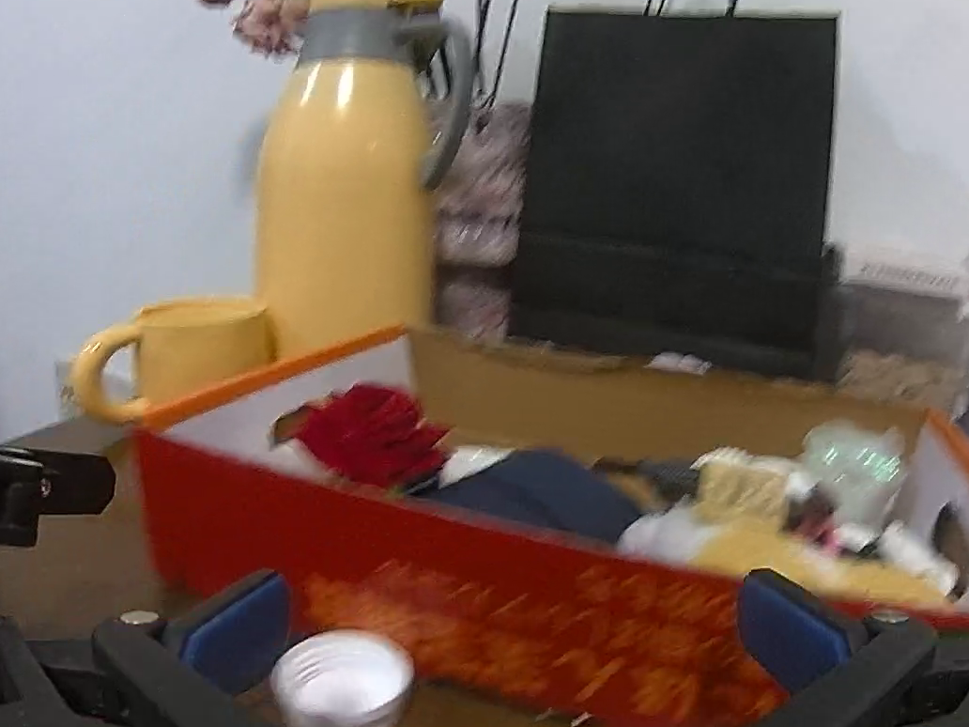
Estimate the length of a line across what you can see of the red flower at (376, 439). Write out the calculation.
Actual size ≈ 4.8 cm
Edge pixels: (332, 397), (420, 480)
Size in pixels = √((420 − 332)² + (480 − 397)²) = 121 px
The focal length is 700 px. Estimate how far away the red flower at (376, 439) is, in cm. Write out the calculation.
Depth = focal length × actual size / size in pixels = 700 × 4.8 / 121 = 27.8 cm
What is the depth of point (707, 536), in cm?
22.8
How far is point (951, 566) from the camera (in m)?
0.249
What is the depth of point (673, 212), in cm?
52.4
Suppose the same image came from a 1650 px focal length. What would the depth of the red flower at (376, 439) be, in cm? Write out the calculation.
Depth = focal length × actual size / size in pixels = 1650 × 4.8 / 121 = 65.5 cm
